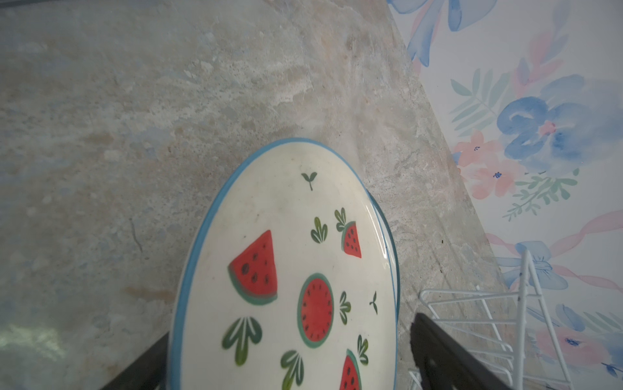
Query: Can you see whether point (159, 158) or point (466, 33) is farther from the camera?
Options: point (466, 33) | point (159, 158)
Result: point (466, 33)
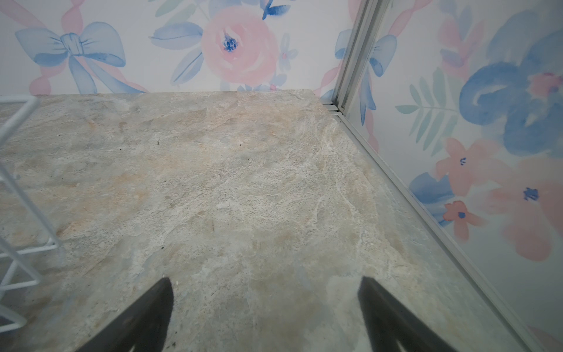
Query: Can you see whether point (208, 304) or point (275, 42) is farther from the camera?
Options: point (208, 304) | point (275, 42)
Result: point (275, 42)
